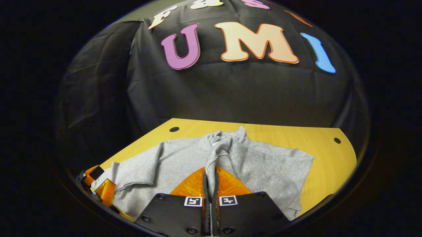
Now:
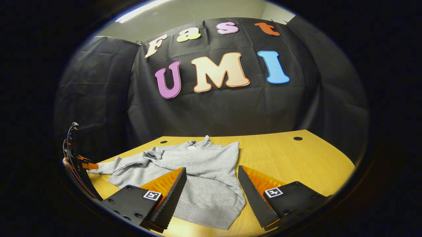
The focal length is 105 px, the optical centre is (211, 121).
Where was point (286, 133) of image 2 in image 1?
[326, 131]
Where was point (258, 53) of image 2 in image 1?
[301, 34]
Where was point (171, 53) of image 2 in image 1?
[183, 18]
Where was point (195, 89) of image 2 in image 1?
[223, 57]
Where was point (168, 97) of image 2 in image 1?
[180, 67]
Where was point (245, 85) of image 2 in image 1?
[293, 62]
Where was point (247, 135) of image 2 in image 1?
[287, 127]
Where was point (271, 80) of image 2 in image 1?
[320, 65]
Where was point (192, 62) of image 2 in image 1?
[216, 25]
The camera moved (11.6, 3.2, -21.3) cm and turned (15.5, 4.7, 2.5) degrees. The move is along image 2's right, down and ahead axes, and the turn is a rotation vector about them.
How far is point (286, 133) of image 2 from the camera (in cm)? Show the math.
In image 1: (326, 131)
Lens distortion: too large to triangulate
Estimated depth ≈ 53.6 cm
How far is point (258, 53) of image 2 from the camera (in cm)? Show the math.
In image 1: (301, 34)
Lens distortion: too large to triangulate
Estimated depth ≈ 54.1 cm
